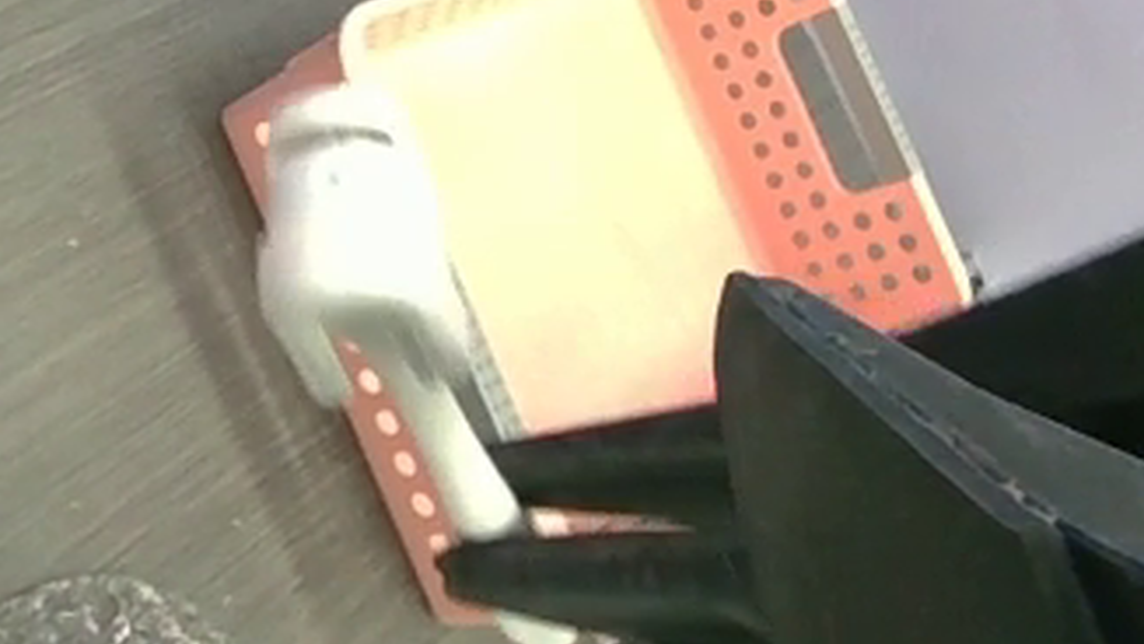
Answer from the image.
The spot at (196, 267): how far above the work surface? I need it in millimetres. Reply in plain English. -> Measured up from the work surface, the spot at (196, 267) is at 0 mm.
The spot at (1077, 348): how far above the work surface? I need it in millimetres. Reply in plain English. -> Measured up from the work surface, the spot at (1077, 348) is at 320 mm.
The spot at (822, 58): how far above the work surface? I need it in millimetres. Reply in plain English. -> Relative to the work surface, the height of the spot at (822, 58) is 68 mm.
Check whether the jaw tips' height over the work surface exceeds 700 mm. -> No.
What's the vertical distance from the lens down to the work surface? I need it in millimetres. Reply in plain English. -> The camera is 403 mm above the work surface.
